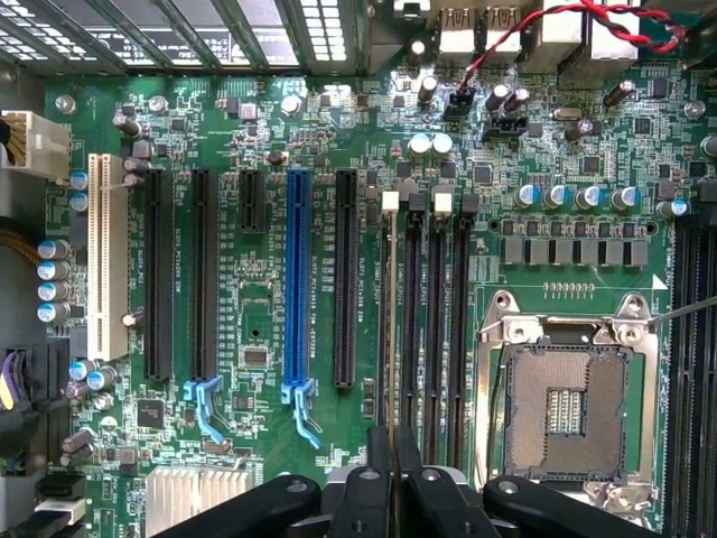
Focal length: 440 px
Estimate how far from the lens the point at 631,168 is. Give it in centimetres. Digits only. 18.7
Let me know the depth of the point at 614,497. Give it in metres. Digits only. 0.187
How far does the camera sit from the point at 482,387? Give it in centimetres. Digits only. 19.1
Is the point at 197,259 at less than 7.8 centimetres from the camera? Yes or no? no
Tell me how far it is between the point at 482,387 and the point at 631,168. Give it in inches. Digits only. 4.5
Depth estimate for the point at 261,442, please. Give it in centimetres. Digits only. 19.6
